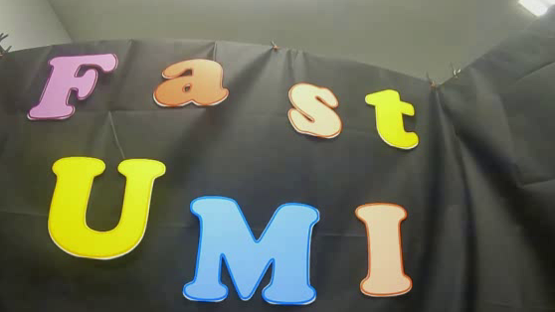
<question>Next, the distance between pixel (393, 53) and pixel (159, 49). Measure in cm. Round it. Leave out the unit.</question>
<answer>150</answer>
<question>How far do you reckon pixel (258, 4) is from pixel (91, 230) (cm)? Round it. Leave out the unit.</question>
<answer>174</answer>
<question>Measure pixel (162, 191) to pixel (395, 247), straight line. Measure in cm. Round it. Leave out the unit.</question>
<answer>68</answer>
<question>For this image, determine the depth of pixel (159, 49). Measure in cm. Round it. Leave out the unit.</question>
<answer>109</answer>
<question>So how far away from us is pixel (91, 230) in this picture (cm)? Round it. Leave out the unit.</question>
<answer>74</answer>
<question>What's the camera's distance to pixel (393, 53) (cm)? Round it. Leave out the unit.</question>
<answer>197</answer>
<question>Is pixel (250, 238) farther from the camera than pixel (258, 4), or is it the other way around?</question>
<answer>pixel (258, 4)</answer>
